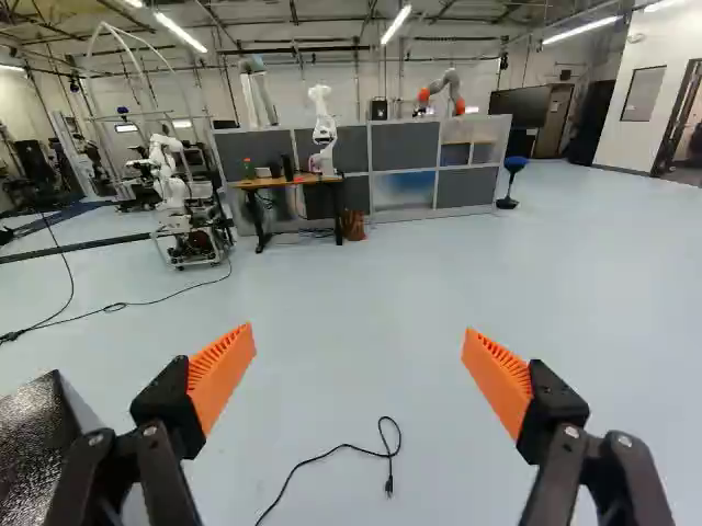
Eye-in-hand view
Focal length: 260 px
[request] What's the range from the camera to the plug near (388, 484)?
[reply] ~95 centimetres.
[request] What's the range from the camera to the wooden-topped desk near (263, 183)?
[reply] ~261 centimetres.
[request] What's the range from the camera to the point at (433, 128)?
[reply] ~311 centimetres.
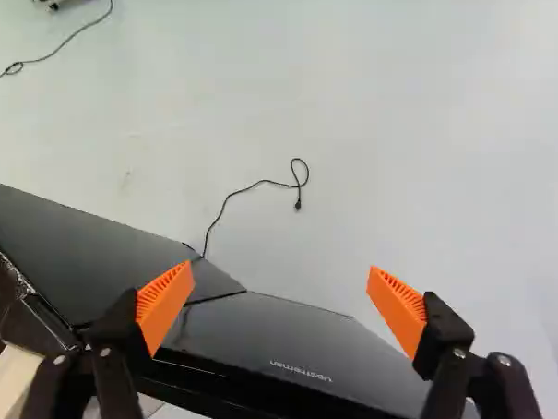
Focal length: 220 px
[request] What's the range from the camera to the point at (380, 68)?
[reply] ~131 centimetres.
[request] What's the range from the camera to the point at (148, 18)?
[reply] ~162 centimetres.
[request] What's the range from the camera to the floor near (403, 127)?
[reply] ~119 centimetres.
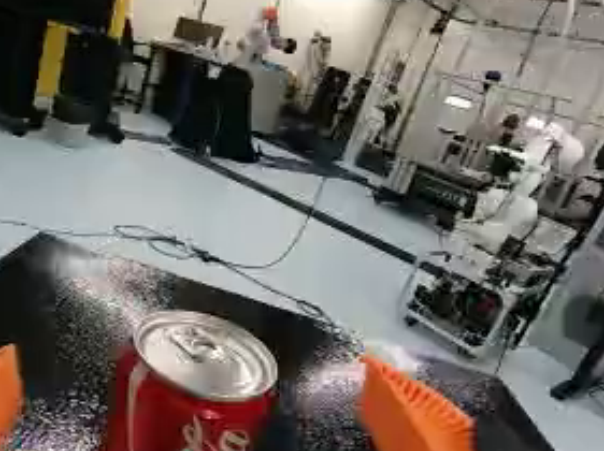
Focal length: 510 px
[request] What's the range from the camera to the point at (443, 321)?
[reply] ~288 centimetres.
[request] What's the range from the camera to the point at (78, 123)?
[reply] ~395 centimetres.
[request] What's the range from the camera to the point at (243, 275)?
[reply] ~270 centimetres.
